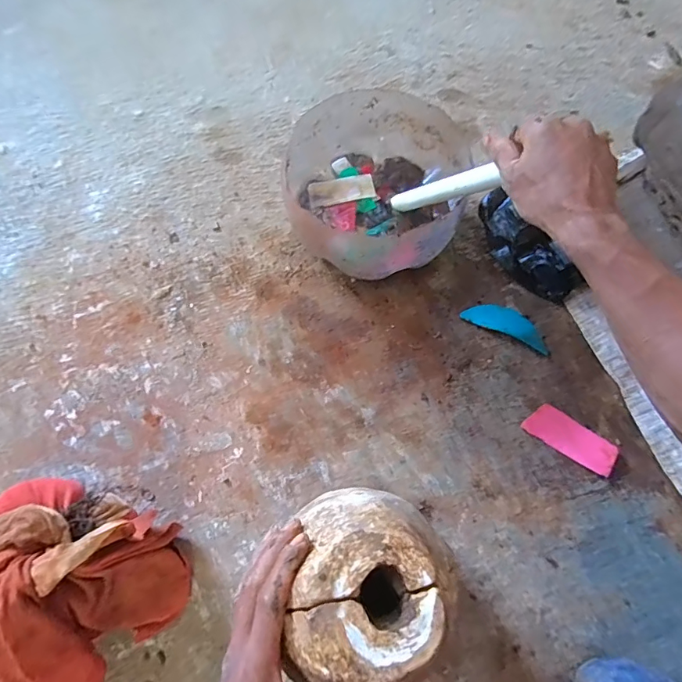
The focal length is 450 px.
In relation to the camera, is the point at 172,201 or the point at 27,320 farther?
the point at 172,201

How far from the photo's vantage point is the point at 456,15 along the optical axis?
33.73 inches

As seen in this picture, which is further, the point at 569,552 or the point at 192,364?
the point at 192,364

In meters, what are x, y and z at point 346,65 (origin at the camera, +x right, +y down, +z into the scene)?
(0.010, -0.491, 0.804)

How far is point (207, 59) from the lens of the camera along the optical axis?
808 millimetres

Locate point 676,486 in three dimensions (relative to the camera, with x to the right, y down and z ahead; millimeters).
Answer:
(407, 176, 541)

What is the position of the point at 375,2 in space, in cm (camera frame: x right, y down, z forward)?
(6.7, -64.3, 85.6)

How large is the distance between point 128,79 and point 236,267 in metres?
0.428

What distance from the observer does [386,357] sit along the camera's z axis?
0.605m

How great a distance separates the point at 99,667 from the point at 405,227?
62.1 cm

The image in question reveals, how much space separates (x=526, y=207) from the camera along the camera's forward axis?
39.4 cm

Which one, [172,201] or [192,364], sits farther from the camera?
[172,201]

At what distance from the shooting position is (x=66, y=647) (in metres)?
0.427

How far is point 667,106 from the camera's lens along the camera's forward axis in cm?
47.6

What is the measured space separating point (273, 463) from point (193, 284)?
0.273m

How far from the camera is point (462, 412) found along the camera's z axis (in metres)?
0.579

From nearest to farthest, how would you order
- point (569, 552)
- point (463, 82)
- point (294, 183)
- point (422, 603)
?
point (422, 603) < point (569, 552) < point (294, 183) < point (463, 82)

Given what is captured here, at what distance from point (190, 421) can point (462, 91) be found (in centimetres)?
70.6

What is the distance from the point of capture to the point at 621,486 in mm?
538

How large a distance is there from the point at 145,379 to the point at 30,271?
246mm

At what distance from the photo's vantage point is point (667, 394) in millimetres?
330

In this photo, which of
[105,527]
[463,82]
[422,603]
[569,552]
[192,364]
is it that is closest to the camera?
[422,603]

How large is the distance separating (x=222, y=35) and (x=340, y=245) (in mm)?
559
